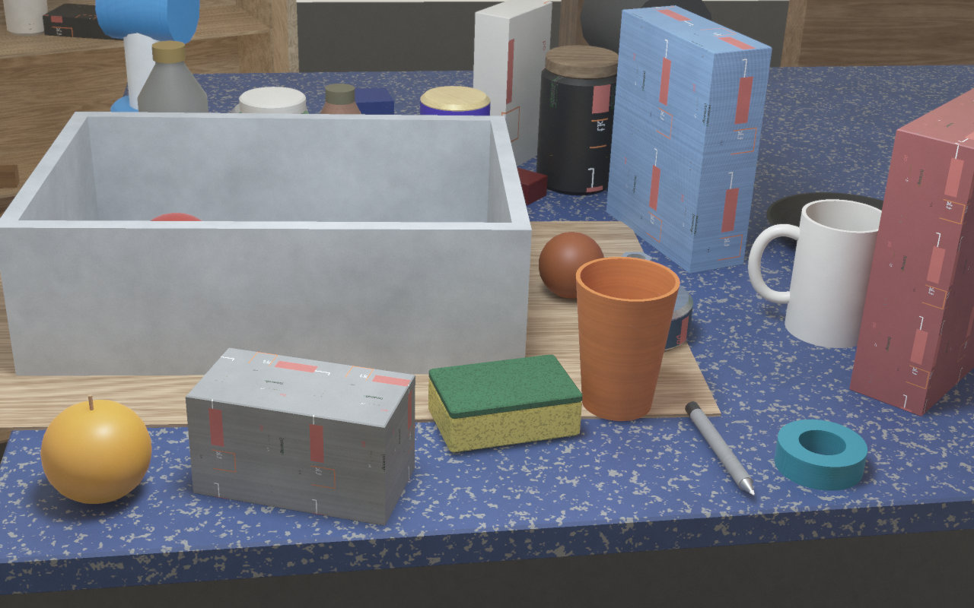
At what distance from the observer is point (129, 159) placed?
114.7 cm

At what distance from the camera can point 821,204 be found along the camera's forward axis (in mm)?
1059

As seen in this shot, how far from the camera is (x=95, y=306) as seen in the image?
938 mm

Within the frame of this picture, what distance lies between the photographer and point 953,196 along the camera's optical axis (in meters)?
0.881

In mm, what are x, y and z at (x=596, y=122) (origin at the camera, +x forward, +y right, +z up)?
(1290, 109, 182)

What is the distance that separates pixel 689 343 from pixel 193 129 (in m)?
0.472

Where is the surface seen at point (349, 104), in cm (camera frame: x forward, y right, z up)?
(129.7, -13.8, 20.1)

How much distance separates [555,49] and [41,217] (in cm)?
56.4

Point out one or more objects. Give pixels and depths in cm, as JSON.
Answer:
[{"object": "jar", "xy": [577, 118], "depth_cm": 128.6}, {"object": "sponge", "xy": [504, 403], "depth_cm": 88.1}]

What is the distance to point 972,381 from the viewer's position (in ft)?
3.295

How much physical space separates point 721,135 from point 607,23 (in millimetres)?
287

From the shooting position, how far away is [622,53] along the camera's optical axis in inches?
47.63

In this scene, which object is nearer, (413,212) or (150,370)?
(150,370)

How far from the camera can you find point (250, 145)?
1.148 metres

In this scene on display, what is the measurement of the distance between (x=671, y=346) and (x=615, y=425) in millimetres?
120

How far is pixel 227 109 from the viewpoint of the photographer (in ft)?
5.056

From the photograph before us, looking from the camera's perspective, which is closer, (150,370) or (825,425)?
(825,425)

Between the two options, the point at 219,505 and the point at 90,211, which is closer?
the point at 219,505
